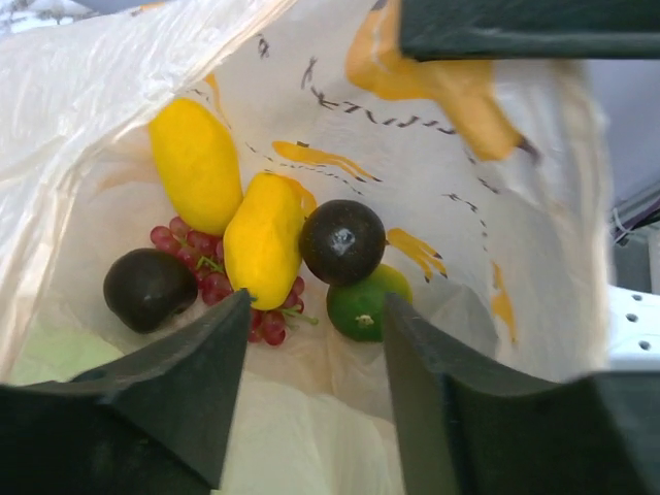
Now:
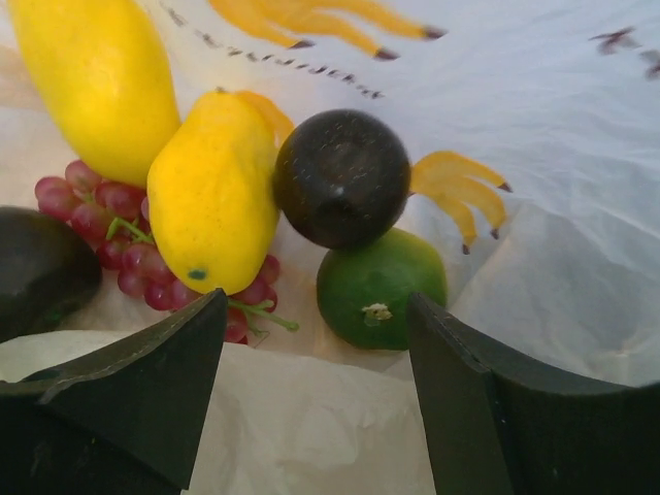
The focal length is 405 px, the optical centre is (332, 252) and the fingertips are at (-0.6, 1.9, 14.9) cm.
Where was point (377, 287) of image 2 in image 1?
[365, 304]
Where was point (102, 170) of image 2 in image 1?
[193, 225]
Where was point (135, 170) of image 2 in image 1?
[213, 226]
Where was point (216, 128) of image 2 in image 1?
[265, 207]
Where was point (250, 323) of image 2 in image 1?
[286, 321]
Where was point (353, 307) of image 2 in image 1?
[349, 317]
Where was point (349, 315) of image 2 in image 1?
[347, 321]
